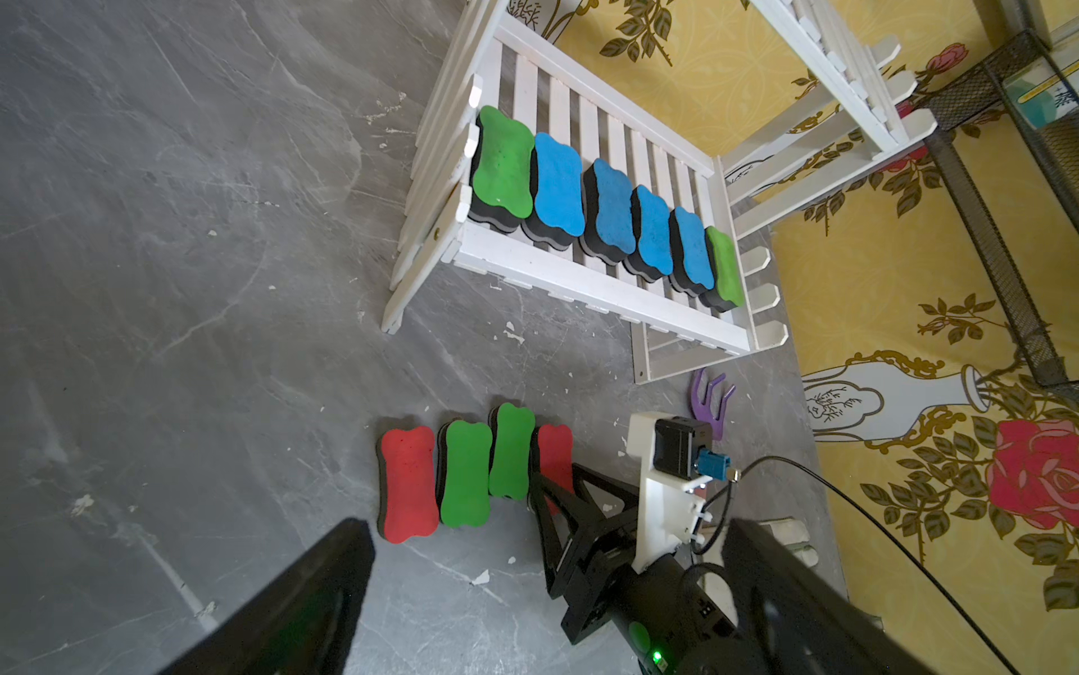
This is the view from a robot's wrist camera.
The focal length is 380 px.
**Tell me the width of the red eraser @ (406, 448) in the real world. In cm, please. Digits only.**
3.6

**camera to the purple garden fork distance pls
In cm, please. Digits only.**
49.3

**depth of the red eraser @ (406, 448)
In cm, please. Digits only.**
27.2

